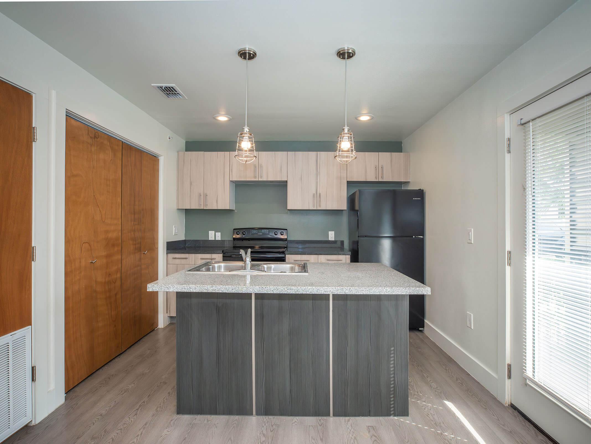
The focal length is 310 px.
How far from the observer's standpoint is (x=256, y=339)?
2.03 m

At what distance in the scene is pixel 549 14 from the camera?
1687 mm

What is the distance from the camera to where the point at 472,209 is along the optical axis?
8.46 ft

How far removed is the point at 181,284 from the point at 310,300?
801 mm

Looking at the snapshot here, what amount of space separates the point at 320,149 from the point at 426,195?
63.8 inches

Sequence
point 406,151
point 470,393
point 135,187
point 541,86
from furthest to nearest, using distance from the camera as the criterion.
point 406,151 → point 135,187 → point 470,393 → point 541,86

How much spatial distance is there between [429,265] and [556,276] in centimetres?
180

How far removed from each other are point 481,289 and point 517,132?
1.21 meters

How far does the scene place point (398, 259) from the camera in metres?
3.60

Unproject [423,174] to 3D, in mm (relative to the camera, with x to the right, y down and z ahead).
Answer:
(1535, -559, 3679)

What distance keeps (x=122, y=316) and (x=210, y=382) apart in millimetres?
1510

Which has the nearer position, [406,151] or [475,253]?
[475,253]

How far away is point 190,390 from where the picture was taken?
6.75 ft

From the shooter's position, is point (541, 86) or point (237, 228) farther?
point (237, 228)

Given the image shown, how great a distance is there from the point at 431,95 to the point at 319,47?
131cm

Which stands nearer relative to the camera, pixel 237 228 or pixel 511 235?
pixel 511 235

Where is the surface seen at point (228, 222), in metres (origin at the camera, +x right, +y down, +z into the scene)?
(-0.96, 0.02, 4.53)

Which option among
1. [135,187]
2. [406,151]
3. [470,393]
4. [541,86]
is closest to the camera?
[541,86]

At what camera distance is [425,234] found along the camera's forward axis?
3636 mm

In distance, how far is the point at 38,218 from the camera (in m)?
2.06

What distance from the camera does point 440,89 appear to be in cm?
268

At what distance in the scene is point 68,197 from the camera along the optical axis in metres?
2.34

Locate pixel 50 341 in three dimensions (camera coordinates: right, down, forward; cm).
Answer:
(-163, 80, 214)
